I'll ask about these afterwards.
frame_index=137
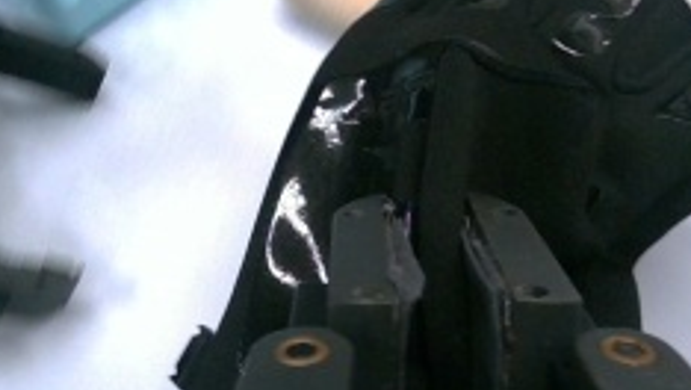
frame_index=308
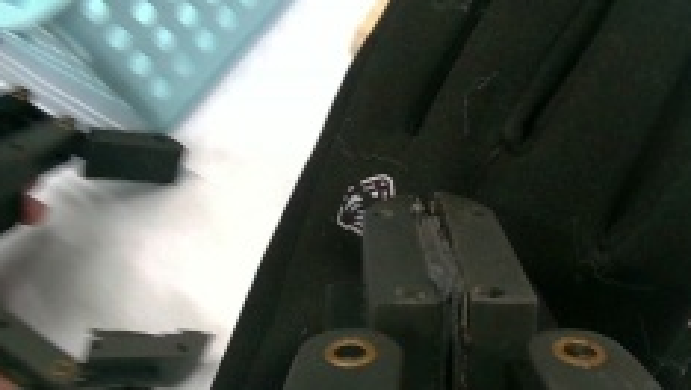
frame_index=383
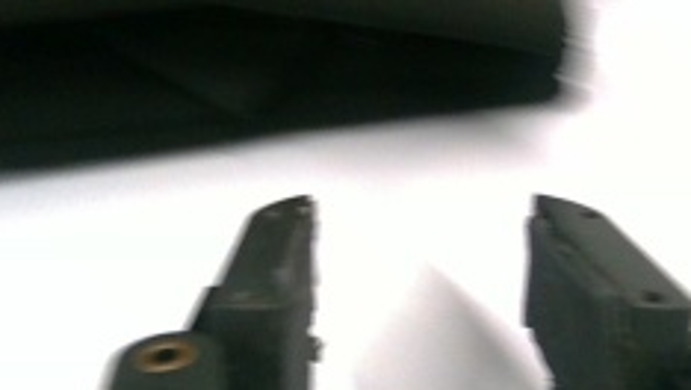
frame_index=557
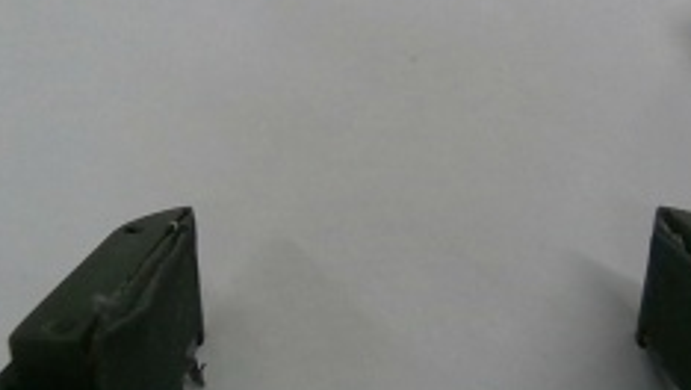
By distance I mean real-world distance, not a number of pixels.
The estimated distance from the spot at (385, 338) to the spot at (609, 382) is 0.038 m.
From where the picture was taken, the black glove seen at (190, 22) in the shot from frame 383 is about 0.158 m away.
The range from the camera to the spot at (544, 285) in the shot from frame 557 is 0.113 m.
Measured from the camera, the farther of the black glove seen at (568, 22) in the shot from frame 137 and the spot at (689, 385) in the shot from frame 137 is the black glove seen at (568, 22) in the shot from frame 137.
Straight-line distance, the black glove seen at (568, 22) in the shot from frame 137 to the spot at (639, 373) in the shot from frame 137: 0.089 m.
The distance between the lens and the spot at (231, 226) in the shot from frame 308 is 0.264 m.
